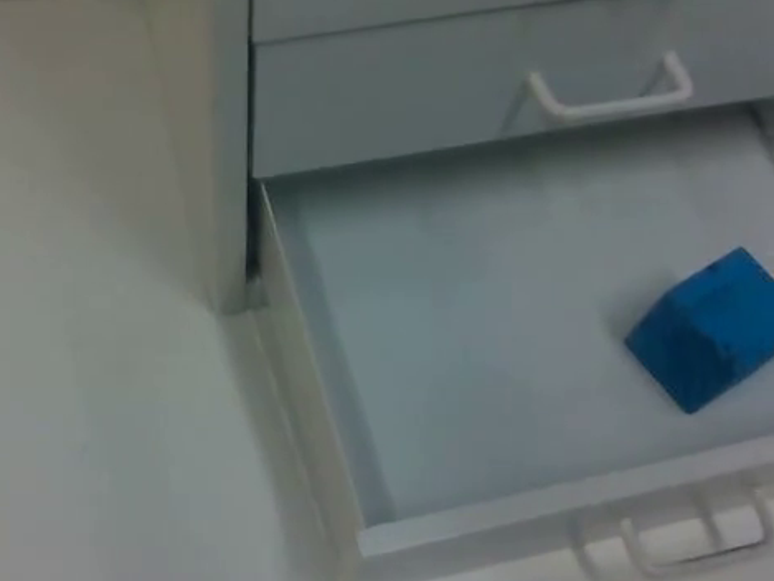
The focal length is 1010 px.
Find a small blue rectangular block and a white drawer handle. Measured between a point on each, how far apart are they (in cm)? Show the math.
Small blue rectangular block: at (707, 335), depth ≈ 46.0 cm
White drawer handle: at (679, 73), depth ≈ 44.5 cm
Gap across the image ≈ 11.5 cm
Depth gap = 46.0 - 44.5 = 1.5 cm
Straight-line distance = √(gap across the image² + depth gap²) = √(11.5² + 1.5²) = 11.6 cm
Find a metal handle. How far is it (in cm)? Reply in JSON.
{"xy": [652, 568], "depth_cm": 45.0}
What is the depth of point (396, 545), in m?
0.389
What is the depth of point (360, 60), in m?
0.409
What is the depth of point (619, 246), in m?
0.551
